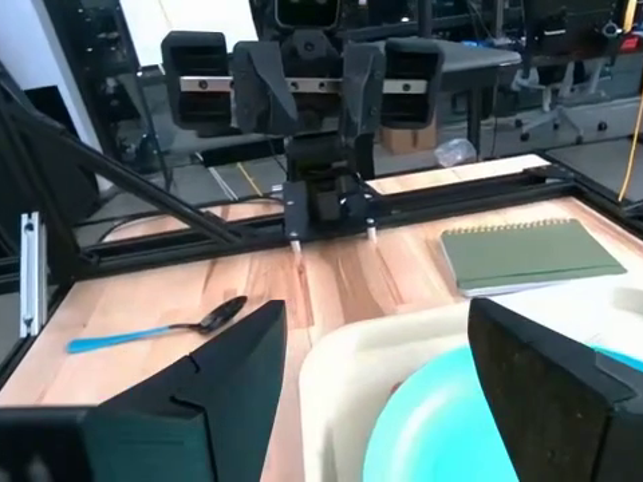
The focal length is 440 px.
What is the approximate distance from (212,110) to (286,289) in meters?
0.27

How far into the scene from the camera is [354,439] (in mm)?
328

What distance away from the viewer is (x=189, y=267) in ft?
1.95

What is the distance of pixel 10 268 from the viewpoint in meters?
0.62

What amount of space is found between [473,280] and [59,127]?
49.9 centimetres

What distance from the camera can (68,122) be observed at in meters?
3.00

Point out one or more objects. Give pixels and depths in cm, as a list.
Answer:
- plate (468,422): 31.5 cm

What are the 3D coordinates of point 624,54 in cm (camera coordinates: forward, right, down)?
(208.6, 151.7, -93.5)

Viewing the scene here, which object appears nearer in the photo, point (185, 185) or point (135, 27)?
point (135, 27)

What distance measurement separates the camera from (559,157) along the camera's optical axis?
2.95 meters

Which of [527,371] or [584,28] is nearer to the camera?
[527,371]

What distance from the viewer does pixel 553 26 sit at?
192.3 centimetres

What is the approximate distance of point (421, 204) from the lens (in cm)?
63.4

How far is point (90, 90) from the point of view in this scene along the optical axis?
3204mm

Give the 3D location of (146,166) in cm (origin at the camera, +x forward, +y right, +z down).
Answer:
(362.3, -142.4, -60.8)

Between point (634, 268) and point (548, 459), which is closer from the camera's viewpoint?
point (548, 459)

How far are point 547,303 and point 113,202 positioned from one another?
128.85 inches

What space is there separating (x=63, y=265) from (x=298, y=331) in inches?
13.72
